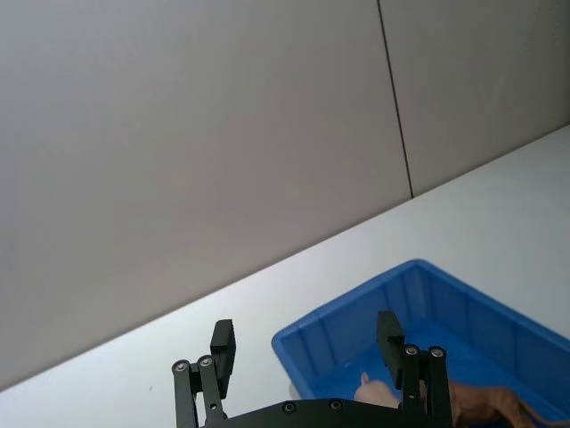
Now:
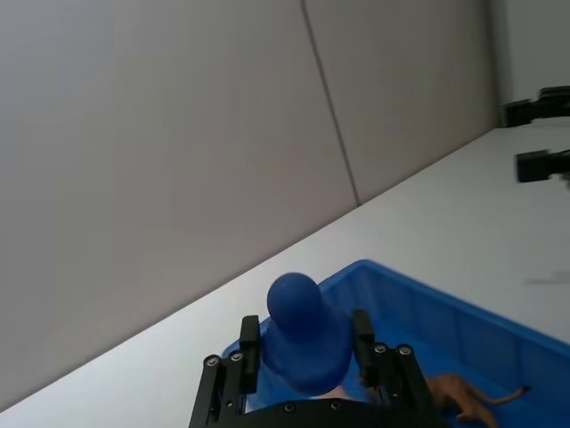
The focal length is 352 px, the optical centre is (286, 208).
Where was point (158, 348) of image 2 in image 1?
[209, 321]
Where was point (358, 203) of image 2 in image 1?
[412, 195]
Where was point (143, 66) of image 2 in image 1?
[210, 50]
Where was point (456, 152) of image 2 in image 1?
[526, 146]
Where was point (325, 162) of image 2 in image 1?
[382, 152]
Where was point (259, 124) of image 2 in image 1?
[319, 110]
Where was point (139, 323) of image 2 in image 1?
[193, 295]
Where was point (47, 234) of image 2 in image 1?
[117, 207]
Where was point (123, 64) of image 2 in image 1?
[191, 48]
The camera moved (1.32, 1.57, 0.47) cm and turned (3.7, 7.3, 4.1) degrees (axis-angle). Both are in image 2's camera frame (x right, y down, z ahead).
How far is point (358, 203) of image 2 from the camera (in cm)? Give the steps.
In image 1: (412, 195)
Lens distortion: small
Corrected for the turn = (412, 195) rotated by (-3.7, -7.3, -4.1) degrees = (363, 211)
Parallax in y = 211 - 203 = 8 px, too small to triangulate
Depth by eye: about 68.0 cm
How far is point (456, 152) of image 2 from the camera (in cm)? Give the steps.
In image 1: (526, 146)
Lens distortion: small
Corrected for the turn = (526, 146) rotated by (-3.7, -7.3, -4.1) degrees = (460, 159)
Parallax in y = 159 - 152 = 7 px, too small to triangulate
Depth by eye: about 76.4 cm
